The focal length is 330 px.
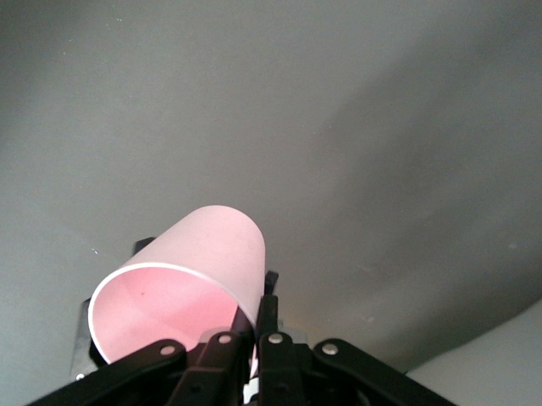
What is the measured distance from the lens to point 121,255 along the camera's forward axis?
655 mm

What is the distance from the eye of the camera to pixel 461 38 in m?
0.470

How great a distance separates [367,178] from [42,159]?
56.8 cm

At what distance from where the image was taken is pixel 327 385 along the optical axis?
0.109 m

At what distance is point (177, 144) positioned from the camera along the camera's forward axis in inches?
21.68

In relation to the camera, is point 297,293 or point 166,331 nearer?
point 166,331

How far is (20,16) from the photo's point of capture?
46.8cm

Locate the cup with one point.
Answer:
(186, 279)

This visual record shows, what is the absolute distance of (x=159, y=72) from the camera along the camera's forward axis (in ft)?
1.638

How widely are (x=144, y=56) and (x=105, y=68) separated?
0.215 ft

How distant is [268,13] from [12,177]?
528mm

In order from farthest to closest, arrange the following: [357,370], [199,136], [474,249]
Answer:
1. [474,249]
2. [199,136]
3. [357,370]

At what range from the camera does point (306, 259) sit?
64.8cm

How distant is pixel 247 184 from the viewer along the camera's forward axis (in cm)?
58.2

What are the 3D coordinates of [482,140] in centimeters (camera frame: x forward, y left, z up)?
(53.7, -34.6, 10.5)

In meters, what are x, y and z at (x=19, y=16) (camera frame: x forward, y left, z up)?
(0.468, 0.363, 0.270)

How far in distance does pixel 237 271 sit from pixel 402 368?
0.801 metres

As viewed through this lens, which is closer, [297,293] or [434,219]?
[434,219]
